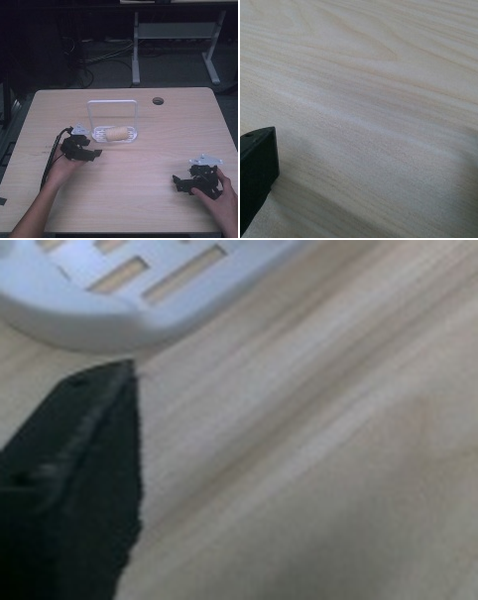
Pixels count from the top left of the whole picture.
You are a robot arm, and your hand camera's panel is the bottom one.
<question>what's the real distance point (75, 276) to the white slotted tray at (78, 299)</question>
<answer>20 mm</answer>
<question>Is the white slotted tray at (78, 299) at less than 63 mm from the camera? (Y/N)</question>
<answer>N</answer>
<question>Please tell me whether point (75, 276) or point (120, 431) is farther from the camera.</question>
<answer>Point (75, 276)</answer>
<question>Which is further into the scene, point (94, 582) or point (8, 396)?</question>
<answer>Point (8, 396)</answer>
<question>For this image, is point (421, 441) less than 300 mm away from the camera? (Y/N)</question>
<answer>Y</answer>
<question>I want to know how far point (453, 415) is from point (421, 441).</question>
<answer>10 mm</answer>
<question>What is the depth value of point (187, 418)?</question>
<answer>145 mm</answer>
